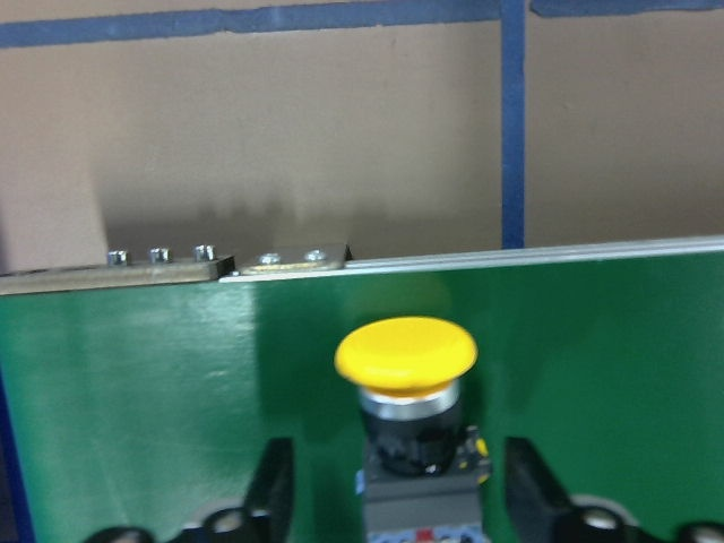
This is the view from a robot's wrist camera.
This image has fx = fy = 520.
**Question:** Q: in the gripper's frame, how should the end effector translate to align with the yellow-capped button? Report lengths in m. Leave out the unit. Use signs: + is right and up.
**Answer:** (-0.002, 0.035)

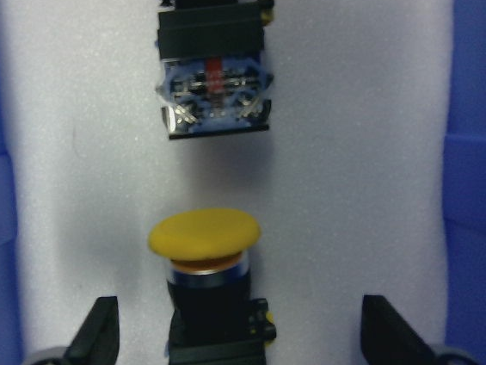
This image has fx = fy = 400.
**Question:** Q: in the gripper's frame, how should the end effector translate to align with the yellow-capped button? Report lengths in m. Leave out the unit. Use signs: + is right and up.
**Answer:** (-0.013, 0.037)

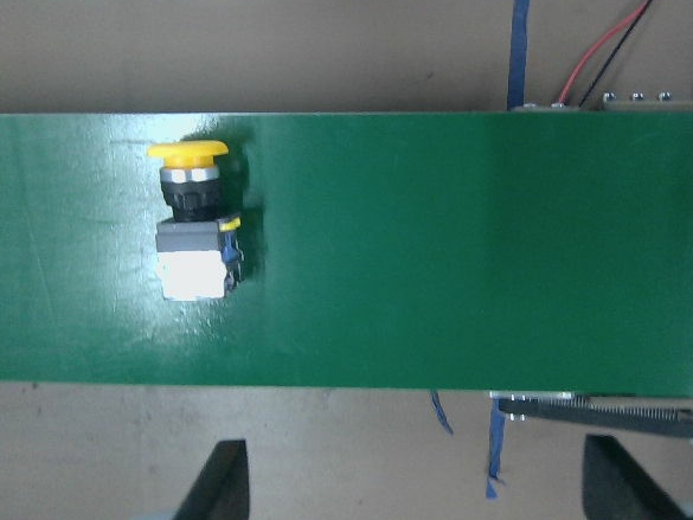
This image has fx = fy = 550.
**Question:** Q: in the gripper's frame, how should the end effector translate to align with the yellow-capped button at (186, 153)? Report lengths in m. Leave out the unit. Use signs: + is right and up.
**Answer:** (-0.105, 0.093)

